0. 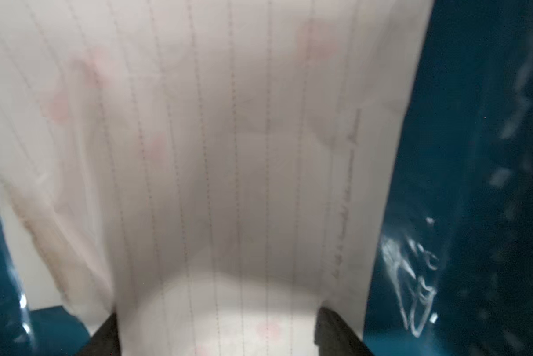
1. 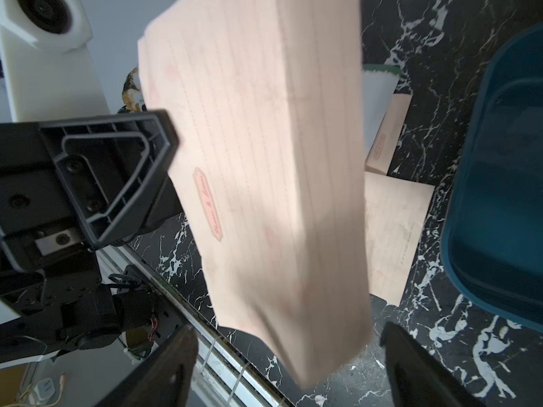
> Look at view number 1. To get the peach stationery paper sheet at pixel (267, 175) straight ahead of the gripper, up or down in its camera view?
up
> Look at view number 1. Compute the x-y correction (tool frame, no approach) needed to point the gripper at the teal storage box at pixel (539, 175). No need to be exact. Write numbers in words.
twenty-five centimetres to the right, then one centimetre up
